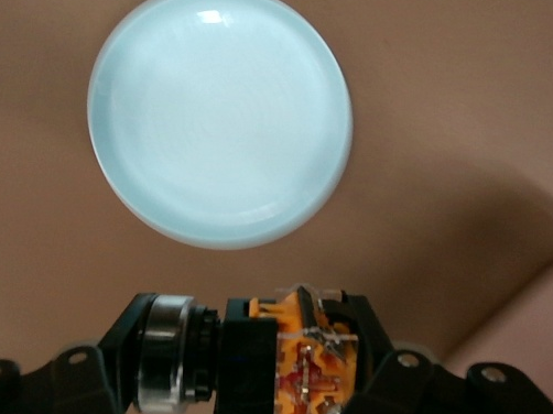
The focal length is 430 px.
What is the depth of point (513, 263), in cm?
35.8
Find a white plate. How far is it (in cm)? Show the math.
Position in the image: (221, 120)
Opposite edges: (123, 20), (315, 212)
Size in pixels = √((315 - 123)² + (212 - 20)²) = 272 px
True size ≈ 19.5 cm
Distance from the camera = focal length · true size / size in pixels = 430 · 19.5 / 272 = 30.8 cm
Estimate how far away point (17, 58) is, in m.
0.31
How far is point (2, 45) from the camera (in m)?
0.31
